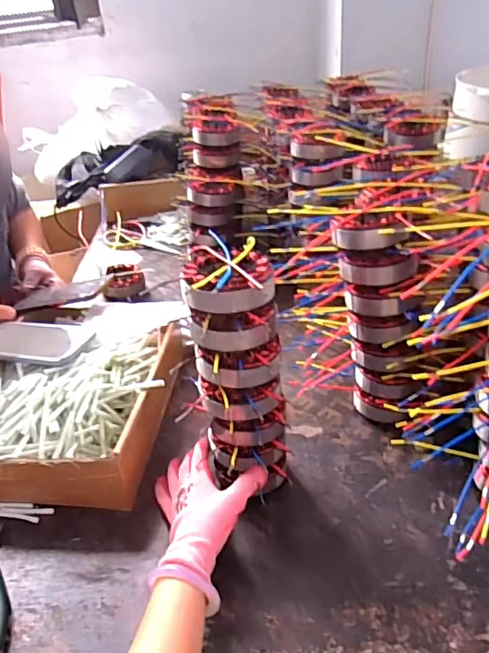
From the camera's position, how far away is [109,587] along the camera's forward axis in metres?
0.505

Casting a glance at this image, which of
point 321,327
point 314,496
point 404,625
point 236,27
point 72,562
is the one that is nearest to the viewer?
point 404,625

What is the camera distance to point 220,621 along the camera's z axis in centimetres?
46.6

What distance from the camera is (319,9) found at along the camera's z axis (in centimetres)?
172.5

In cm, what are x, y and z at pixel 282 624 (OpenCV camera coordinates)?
(3.6, 28.3, 46.4)

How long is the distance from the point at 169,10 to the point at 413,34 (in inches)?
32.86

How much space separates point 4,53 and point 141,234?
1033 mm

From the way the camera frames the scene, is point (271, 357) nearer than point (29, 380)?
Yes

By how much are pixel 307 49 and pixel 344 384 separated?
145.4 cm

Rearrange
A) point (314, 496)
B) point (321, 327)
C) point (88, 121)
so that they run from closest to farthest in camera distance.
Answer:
point (314, 496) < point (321, 327) < point (88, 121)

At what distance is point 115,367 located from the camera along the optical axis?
0.671 metres

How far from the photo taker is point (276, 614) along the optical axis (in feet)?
1.551

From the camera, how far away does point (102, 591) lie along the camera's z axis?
1.648 feet

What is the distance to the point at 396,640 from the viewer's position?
0.444 meters

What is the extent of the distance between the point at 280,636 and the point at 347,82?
1062 mm

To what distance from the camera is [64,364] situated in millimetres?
646

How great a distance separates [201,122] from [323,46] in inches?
38.03

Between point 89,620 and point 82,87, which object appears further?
point 82,87

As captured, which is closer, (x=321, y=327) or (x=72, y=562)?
(x=72, y=562)

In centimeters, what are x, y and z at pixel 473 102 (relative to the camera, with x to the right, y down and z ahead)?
(51.9, -49.9, 123.5)

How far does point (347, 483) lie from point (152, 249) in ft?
2.489

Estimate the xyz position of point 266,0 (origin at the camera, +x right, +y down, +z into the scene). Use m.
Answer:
(0.068, -1.032, 1.777)

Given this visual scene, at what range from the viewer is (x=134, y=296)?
1.009 m
